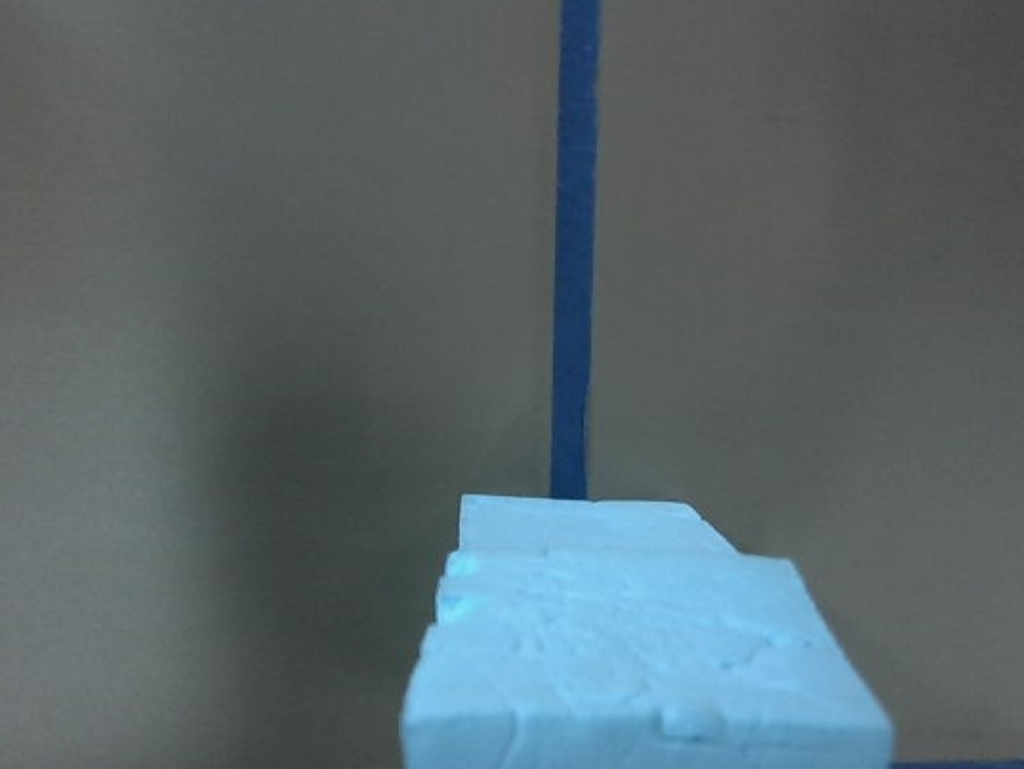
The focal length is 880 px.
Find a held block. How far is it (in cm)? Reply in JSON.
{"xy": [647, 718], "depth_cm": 11.3}
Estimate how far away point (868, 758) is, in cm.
11.2
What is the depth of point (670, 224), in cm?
22.7
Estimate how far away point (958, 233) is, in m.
0.232
